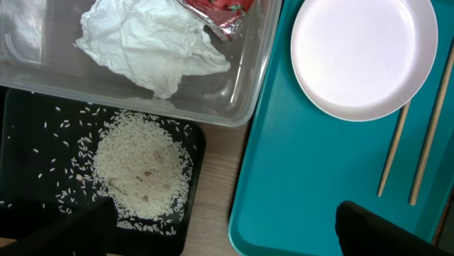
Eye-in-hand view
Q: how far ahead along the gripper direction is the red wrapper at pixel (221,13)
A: 21.5 cm.
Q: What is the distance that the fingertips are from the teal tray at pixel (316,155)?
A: 26.1 cm.
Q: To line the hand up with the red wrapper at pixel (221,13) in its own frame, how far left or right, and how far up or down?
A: Left 0.7 cm, up 7.5 cm.
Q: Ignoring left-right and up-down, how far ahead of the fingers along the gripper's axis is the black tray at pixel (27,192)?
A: 16.8 cm.
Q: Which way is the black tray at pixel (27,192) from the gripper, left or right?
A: Left.
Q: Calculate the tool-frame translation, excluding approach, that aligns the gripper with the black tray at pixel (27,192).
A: Left 27.1 cm, down 14.1 cm.
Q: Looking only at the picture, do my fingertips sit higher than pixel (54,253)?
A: Yes.
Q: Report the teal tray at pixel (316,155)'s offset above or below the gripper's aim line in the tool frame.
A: Down 10.4 cm.
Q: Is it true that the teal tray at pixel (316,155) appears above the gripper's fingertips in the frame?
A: Yes.
